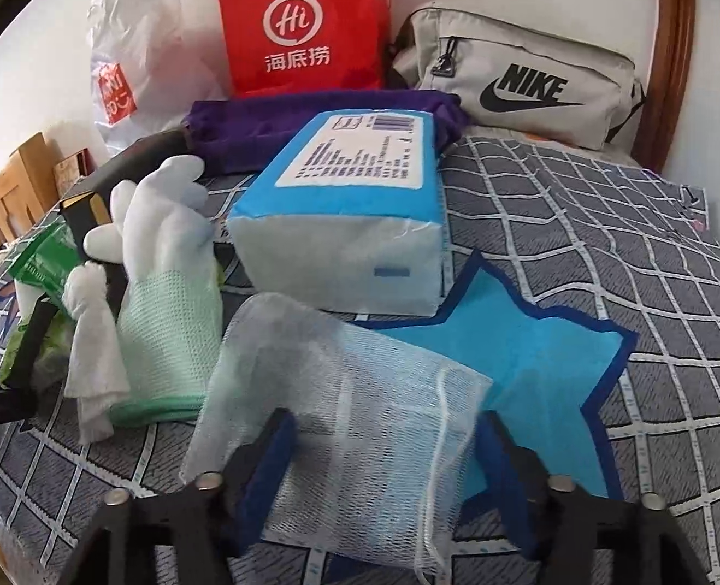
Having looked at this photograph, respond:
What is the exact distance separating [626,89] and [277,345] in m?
0.552

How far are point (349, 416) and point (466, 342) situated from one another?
6.0 centimetres

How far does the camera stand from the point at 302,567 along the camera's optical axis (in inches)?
3.20

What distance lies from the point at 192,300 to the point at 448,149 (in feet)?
0.935

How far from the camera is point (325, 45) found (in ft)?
1.217

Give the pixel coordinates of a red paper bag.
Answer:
[302,23]

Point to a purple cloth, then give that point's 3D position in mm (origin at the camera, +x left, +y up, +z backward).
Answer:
(269, 122), at (127, 237, -412)

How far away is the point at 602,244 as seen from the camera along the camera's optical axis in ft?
0.601

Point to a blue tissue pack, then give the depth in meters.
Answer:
(356, 214), 0.124 meters

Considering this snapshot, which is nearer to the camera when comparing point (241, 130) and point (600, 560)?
point (600, 560)

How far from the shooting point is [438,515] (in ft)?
0.295

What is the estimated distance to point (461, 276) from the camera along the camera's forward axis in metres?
0.176

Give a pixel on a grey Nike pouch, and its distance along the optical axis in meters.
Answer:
(520, 89), 0.342 meters

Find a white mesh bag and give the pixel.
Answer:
(356, 395)

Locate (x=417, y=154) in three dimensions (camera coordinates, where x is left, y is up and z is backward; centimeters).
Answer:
(-2.7, 7.0, -15.8)

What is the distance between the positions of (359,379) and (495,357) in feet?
0.192

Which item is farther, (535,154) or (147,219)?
(535,154)

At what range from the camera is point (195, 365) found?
0.117m

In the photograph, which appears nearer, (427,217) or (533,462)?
(533,462)

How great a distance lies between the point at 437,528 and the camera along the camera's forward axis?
0.087m

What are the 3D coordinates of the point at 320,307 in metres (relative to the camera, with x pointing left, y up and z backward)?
(0.019, -0.007, -0.162)

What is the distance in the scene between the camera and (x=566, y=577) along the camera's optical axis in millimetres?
35
